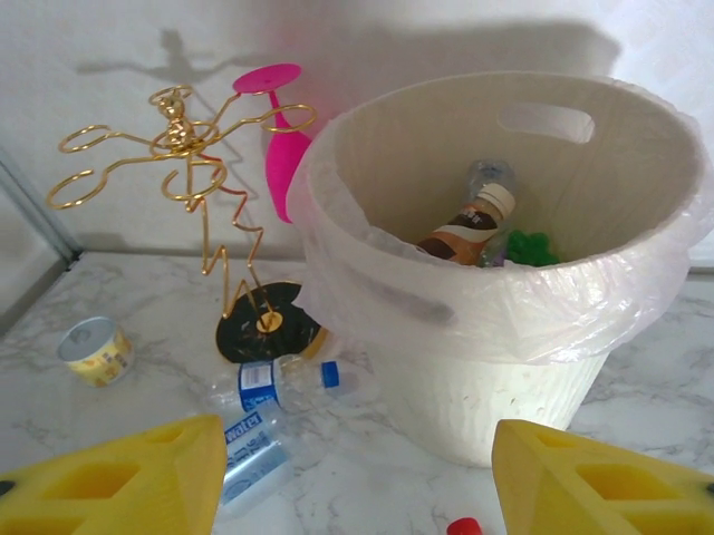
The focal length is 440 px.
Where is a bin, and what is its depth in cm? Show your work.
Position in the image: (480, 380)
Opposite edges: (354, 110), (625, 342)
Size in the image = sqrt((625 - 354)**2 + (342 - 110)**2) = 357 px
Real size ~ 27.2 cm
Distance from the camera = focal length * real size / size in the image = 440 * 27.2 / 357 = 33.5 cm
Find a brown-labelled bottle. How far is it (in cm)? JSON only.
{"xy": [469, 223], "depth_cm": 37.2}
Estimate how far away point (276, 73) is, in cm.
46.6
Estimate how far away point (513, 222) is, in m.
0.478
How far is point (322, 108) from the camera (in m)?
0.534
